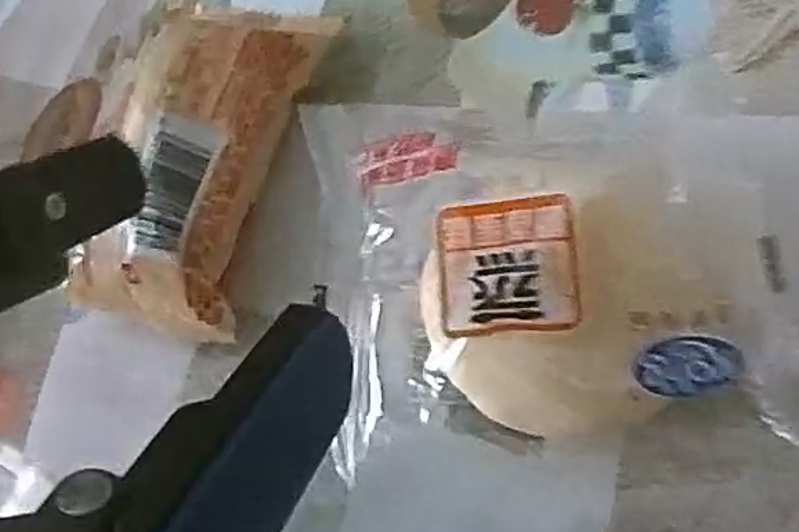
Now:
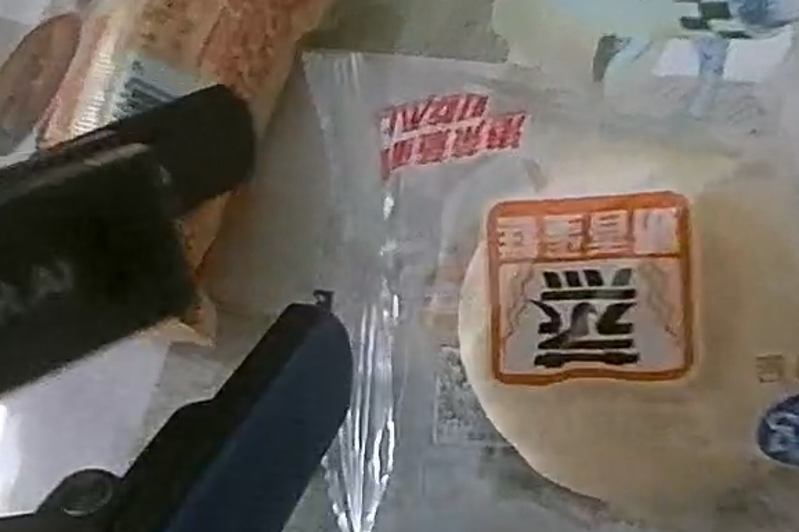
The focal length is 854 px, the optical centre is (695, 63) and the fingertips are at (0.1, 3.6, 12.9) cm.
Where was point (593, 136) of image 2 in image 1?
[524, 160]
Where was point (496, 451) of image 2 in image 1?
[455, 403]
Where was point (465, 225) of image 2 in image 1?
[422, 229]
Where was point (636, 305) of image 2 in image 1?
[539, 276]
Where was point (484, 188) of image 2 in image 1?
[436, 200]
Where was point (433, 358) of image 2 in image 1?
[405, 334]
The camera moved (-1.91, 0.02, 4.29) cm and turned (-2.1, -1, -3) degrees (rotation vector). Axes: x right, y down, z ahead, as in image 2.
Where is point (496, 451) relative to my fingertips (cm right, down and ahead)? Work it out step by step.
In image 1: (455, 403)
Lens distortion: large, but it has little effect on this depth
Without the rotation = (455, 403) rotated by (2.1, 1, 3) degrees = (458, 353)
Disparity in y = 353 − 451 = -98 px
Pixels from centre = 353 − 63 = 290 px
Depth = (focal length × move down − pixels from centre × move ahead) ÷ disparity = (854 × 0.02 − 290 × 4.29) ÷ (-98) = (17.08 − 1244.1) ÷ (-98) = -1227.02 ÷ (-98) = 12.5 cm
Right of the camera ≈ -3.2 cm
Down from the camera ≈ 6.2 cm
From the fingertips = (right, down, depth) − fingertips = (-3.2, 6.2, 12.5) − (0.1, 3.6, 12.9) = (-3.3, 2.6, -0.4) cm
Between the fingers? no
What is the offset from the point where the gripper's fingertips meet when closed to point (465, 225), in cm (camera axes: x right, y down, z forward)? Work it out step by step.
In image 1: (422, 229)
Lens distortion: small
Without the rotation = (422, 229) rotated by (2.1, 1, 3) degrees = (433, 182)
Disparity in y = 182 − 225 = -43 px
Pixels from centre = 182 − 63 = 119 px
Depth = (focal length × move down − pixels from centre × move ahead) ÷ disparity = (854 × 0.02 − 119 × 4.29) ÷ (-43) = (17.08 − 510.51) ÷ (-43) = -493.43 ÷ (-43) = 11.5 cm
Right of the camera ≈ -3.2 cm
Down from the camera ≈ 2.3 cm
From the fingertips = (right, down, depth) − fingertips = (-3.2, 2.3, 11.5) − (0.1, 3.6, 12.9) = (-3.3, -1.3, -1.4) cm
Between the fingers? maybe
